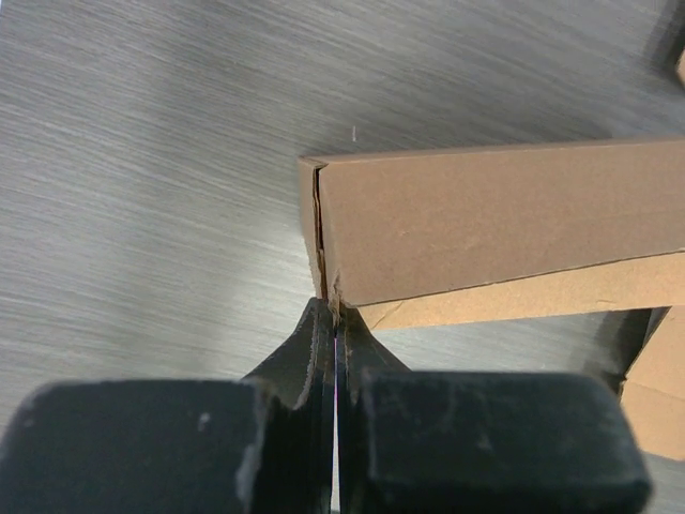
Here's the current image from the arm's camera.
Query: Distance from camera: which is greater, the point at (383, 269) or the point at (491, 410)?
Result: The point at (383, 269)
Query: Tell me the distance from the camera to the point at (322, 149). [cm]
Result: ~31.5 cm
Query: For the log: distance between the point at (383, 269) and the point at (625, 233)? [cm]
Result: ~10.6 cm
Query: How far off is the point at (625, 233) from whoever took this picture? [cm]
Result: ~17.2 cm
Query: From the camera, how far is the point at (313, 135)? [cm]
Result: ~31.2 cm
